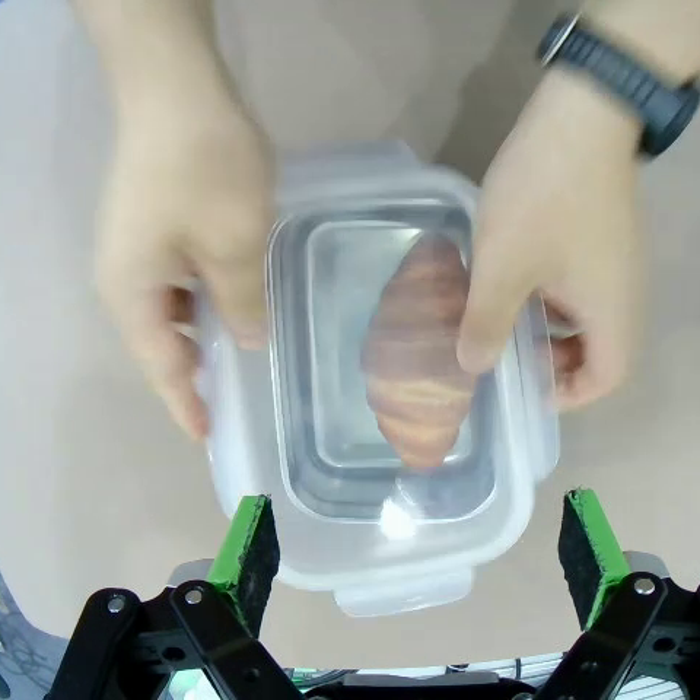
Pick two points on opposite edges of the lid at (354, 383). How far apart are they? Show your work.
Actual size ≈ 15.8 cm
Endpoints: (207, 395), (550, 368)
Apparent size = sqrt((550 - 207)^2 + (395 - 368)^2) = 344 px
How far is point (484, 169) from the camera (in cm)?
30.5
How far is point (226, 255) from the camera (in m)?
0.19
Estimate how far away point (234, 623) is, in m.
0.09
